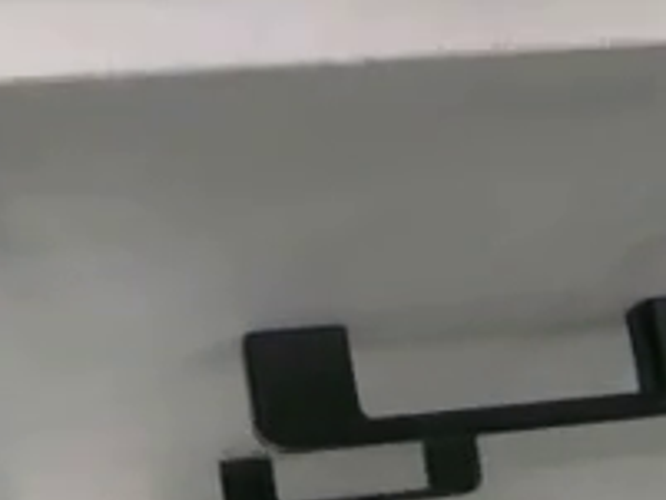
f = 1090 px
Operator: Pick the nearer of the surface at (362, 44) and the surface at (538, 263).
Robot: the surface at (362, 44)
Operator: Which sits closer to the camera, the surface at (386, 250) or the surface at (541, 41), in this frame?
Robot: the surface at (541, 41)
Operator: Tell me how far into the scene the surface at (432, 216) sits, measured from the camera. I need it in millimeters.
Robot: 158 mm
